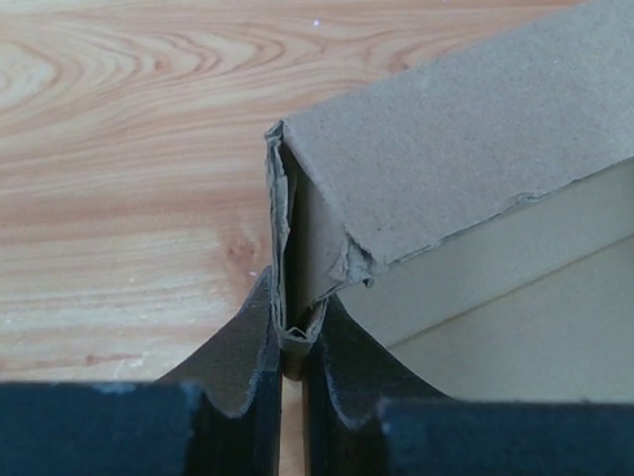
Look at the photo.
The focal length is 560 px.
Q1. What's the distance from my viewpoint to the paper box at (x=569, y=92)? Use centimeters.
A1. 8.6 centimeters

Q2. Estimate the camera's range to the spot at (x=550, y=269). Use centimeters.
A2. 22.2 centimeters

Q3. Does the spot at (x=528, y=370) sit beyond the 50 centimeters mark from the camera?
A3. no

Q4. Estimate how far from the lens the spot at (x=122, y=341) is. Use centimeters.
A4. 21.5 centimeters

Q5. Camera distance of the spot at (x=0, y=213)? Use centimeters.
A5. 22.4 centimeters

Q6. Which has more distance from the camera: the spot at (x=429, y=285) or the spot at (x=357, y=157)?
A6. the spot at (x=429, y=285)

